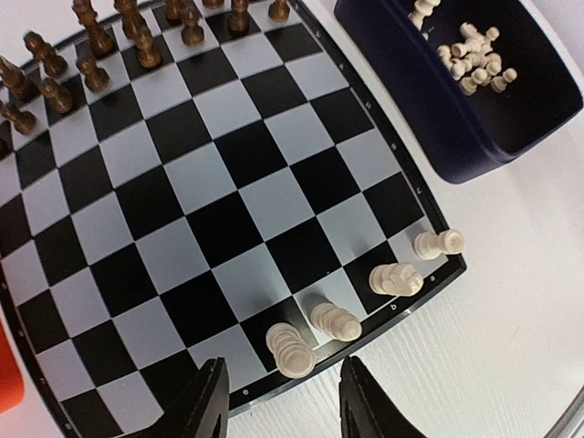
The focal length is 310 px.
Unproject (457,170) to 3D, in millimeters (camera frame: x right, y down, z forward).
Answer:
(117, -30, 185)

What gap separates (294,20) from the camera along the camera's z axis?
0.640 ft

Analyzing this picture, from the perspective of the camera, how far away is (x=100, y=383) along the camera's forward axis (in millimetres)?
136

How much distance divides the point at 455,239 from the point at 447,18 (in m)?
0.242

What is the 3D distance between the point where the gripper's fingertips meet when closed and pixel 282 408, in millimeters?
93

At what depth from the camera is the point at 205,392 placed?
72 mm

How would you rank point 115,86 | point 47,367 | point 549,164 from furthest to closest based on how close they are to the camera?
point 549,164 → point 115,86 → point 47,367

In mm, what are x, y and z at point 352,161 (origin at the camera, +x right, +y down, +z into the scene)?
(41, -31, 179)

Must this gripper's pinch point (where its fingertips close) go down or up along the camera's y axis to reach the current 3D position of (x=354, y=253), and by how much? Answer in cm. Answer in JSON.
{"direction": "up", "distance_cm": 3.1}

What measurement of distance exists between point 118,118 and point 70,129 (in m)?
0.034

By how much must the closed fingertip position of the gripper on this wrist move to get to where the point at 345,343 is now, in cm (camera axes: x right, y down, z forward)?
(3.4, 1.8, 6.5)

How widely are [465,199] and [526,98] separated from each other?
0.534ft

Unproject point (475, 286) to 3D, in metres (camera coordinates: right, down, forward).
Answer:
(0.140, 0.053, 0.191)

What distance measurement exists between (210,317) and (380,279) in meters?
0.091

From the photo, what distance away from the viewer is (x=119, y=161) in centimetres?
16.0

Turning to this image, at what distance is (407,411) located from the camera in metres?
0.169

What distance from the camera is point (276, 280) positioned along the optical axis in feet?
0.526

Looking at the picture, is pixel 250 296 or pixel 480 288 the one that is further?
pixel 480 288

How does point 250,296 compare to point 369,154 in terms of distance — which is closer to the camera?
point 250,296

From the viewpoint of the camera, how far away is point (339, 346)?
6.22 inches

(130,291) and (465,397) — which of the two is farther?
(465,397)

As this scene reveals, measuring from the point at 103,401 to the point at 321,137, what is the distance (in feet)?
0.661

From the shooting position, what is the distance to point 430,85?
16.9 cm

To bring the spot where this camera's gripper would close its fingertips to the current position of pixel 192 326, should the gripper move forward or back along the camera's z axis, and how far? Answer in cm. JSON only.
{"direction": "forward", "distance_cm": 5.7}

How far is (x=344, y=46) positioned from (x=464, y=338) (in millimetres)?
235

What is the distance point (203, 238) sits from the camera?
0.159 metres

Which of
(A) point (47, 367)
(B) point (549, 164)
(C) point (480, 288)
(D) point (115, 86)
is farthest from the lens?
(B) point (549, 164)
